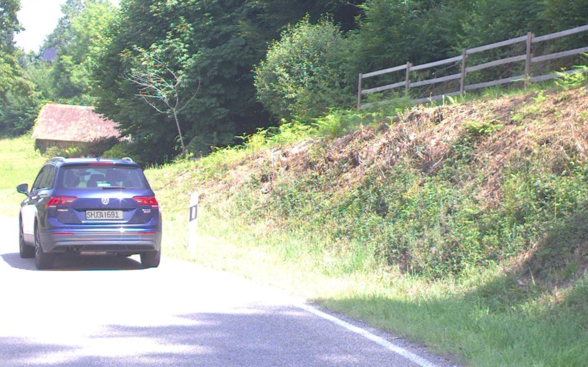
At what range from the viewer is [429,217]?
952 inches

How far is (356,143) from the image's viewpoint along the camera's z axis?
31.6 m

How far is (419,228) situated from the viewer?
24.1m

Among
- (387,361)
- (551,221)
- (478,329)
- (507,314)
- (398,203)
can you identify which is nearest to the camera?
(387,361)

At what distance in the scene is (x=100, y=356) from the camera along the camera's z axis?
41.0 feet

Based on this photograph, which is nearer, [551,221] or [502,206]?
[551,221]

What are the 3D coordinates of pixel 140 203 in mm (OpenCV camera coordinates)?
(-2136, 272, 21617)

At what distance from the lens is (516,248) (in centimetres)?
2073

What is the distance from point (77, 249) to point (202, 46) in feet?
106

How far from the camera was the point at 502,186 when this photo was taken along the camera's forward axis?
2293 cm

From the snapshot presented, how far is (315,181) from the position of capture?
105ft

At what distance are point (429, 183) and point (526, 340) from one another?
1277cm

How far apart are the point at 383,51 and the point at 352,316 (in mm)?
25706

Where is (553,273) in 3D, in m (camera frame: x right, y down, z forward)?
(3.02, 1.05, 18.11)

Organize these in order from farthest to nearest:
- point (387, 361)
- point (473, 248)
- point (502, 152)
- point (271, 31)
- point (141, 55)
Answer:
point (141, 55) > point (271, 31) > point (502, 152) > point (473, 248) > point (387, 361)

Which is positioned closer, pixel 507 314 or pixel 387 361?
pixel 387 361

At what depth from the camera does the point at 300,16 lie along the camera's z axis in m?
48.7

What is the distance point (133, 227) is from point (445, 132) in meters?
7.17

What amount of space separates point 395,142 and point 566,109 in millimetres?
6265

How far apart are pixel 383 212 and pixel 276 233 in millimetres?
4824

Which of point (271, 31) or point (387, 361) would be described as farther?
point (271, 31)

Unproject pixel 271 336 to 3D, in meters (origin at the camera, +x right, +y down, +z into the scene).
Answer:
(-0.21, 1.37, 14.00)

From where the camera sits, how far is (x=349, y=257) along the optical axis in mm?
25030
